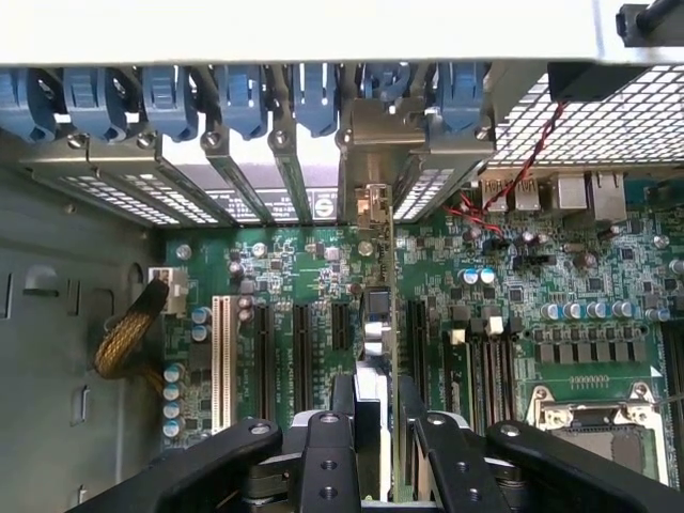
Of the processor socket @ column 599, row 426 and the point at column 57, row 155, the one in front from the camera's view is the point at column 57, row 155.
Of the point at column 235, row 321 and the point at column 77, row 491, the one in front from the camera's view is the point at column 77, row 491.
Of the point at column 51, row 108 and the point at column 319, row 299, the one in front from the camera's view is the point at column 51, row 108.
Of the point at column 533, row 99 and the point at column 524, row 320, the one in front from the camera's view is the point at column 533, row 99.
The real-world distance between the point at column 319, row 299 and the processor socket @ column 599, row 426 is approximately seven inches.
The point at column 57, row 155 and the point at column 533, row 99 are six inches apart.
